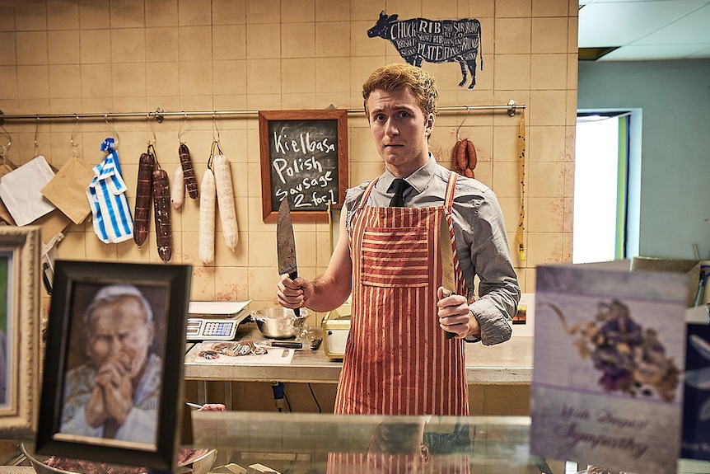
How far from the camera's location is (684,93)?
519 centimetres

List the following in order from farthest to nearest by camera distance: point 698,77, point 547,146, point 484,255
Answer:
1. point 698,77
2. point 547,146
3. point 484,255

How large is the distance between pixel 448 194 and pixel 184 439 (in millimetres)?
1158

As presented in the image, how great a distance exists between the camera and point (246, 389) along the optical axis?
3.39 meters

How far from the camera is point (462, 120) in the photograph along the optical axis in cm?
306

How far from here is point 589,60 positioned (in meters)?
5.18

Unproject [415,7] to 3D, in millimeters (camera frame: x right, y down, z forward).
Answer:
(332, -1256, 3057)

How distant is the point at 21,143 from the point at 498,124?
9.11ft

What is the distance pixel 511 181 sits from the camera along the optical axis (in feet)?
10.1

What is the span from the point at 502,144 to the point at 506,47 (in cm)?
52

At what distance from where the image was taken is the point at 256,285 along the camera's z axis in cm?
324

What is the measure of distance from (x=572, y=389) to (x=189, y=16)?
3.15 meters

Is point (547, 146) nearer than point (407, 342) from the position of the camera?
No

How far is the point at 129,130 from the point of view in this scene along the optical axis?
10.6ft

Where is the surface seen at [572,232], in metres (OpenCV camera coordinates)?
(1.20, -0.03, 3.07)

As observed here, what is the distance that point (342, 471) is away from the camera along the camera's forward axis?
2.74 ft

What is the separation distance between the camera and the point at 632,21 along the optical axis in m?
3.94

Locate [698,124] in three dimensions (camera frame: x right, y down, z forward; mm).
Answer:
(3214, -1057, 5219)

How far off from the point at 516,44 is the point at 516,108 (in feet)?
1.14

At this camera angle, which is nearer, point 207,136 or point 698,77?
point 207,136

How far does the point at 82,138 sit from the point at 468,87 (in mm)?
2234

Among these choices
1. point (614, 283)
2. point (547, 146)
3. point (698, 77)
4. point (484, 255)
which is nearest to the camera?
point (614, 283)
